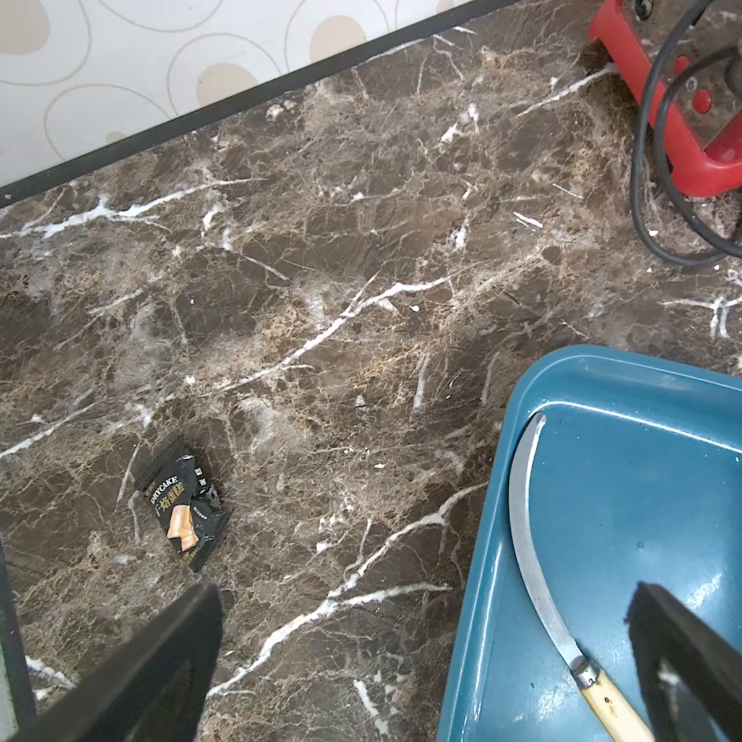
<question>Could you tell me how long the small black snack packet at 174,480 is in the real world?</question>
<answer>78 millimetres</answer>
<question>Looking at this photo, what's the depth of the small black snack packet at 174,480?</question>
<answer>298 millimetres</answer>
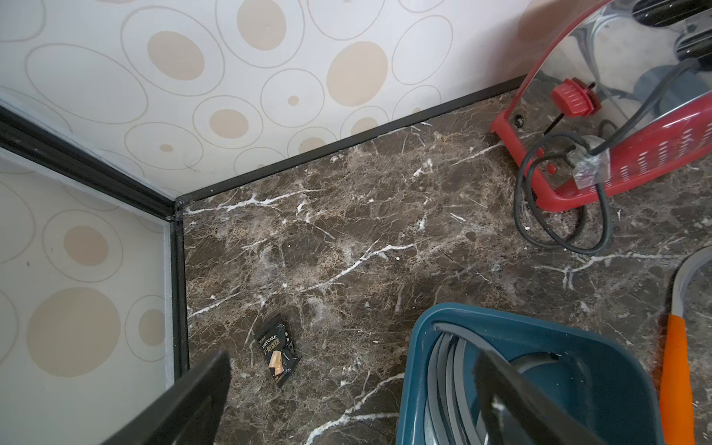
<question>Looking at this photo, what's the depth of the small black snack packet at 275,342?</question>
<answer>359 millimetres</answer>
